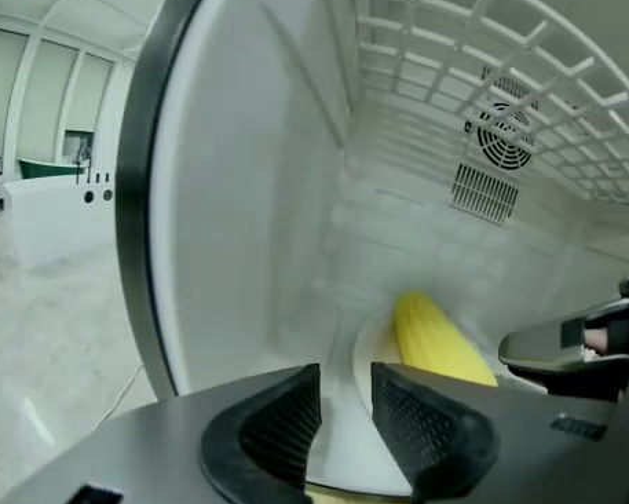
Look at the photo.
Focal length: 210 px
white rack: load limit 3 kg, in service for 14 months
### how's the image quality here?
it's a bit soft and blurry, with a wide-angle distortion.

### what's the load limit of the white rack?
the white rack's load limit is 3 kg.

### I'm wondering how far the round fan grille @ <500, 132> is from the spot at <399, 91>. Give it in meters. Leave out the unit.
0.117

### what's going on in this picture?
a gripper is reaching into a white, fridge-like compartment with a yellow, ridged object on a pale plate and a white wire rack above.

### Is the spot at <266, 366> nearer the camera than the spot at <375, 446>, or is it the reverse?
spot at <375, 446>

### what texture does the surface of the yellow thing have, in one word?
ridged

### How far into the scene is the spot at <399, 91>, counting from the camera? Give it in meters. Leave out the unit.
0.172

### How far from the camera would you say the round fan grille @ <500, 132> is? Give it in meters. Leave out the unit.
0.154

